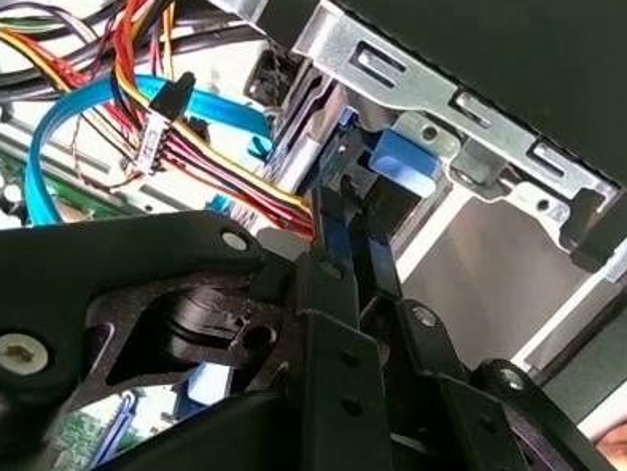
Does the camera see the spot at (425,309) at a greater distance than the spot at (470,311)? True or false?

false

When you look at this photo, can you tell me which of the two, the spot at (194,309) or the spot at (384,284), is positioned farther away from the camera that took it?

the spot at (384,284)

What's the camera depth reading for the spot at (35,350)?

approx. 6.9 cm

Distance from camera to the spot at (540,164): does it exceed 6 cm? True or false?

true

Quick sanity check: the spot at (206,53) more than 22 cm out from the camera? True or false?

true

